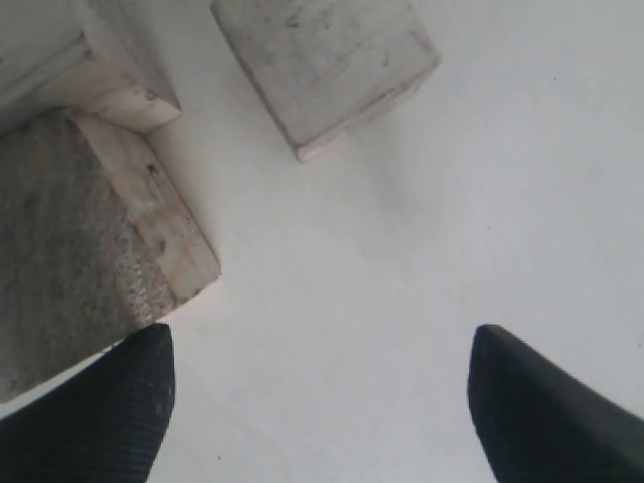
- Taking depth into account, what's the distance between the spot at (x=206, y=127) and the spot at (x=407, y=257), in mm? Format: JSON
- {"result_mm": 78}
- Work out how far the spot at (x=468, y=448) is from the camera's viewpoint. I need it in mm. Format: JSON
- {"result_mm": 168}
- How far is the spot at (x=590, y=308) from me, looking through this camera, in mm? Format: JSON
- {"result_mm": 165}
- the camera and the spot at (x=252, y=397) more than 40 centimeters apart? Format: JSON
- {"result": false}
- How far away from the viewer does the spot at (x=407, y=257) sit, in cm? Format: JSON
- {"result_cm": 16}
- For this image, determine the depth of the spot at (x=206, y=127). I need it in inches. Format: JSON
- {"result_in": 6}
